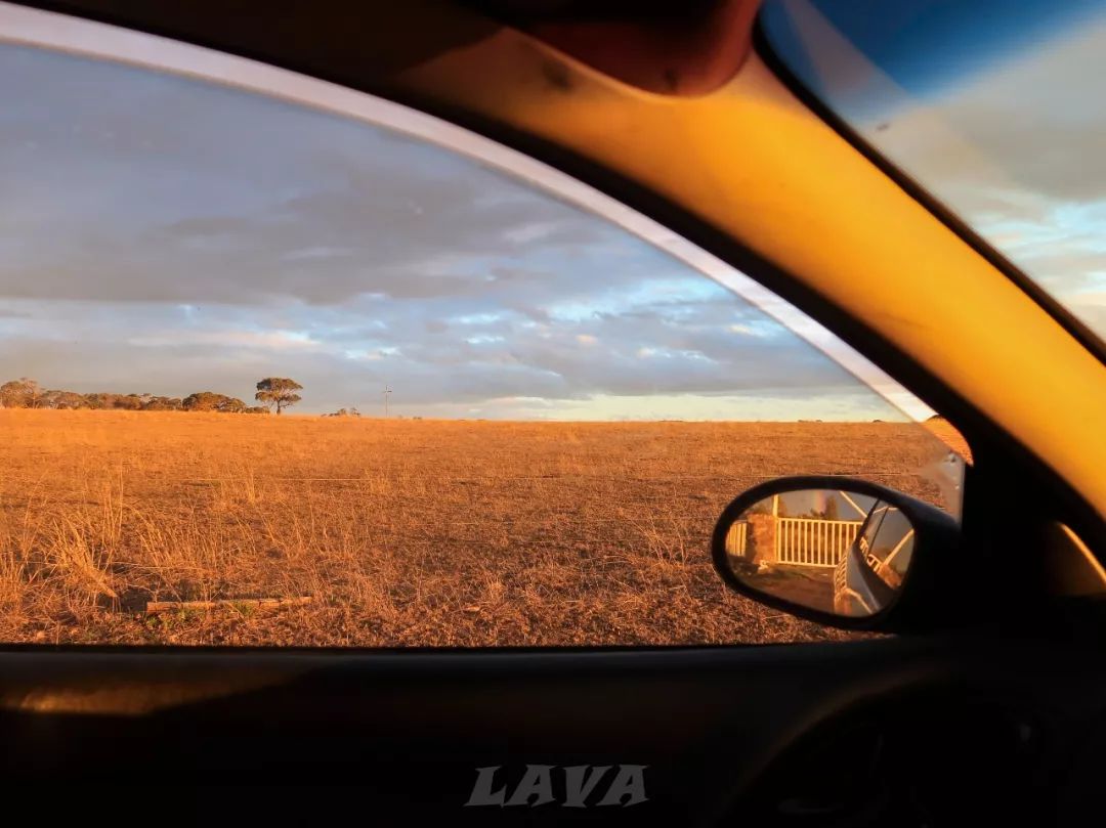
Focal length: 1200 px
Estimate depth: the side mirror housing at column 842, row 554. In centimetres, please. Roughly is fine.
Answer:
100
